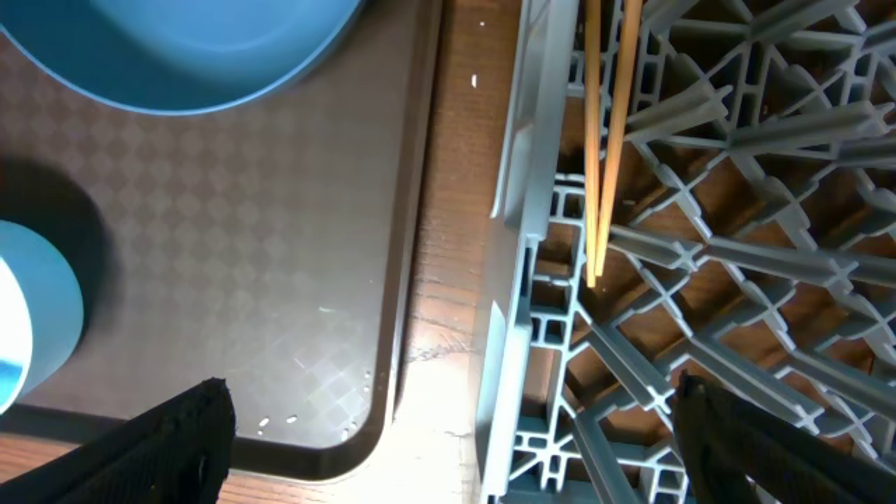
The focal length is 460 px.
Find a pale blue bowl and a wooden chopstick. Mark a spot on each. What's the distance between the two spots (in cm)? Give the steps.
Pale blue bowl: at (163, 56), depth ≈ 24.2 cm
Wooden chopstick: at (620, 69), depth ≈ 21.5 cm
Difference across the image ≈ 23.6 cm
Depth difference = 24.2 - 21.5 = 2.7 cm
Total distance = √(difference across the image² + depth difference²) = √(23.6² + 2.7²) = 23.8 cm
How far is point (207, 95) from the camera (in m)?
0.228
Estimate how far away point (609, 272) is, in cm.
25.0
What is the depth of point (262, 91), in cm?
19.9
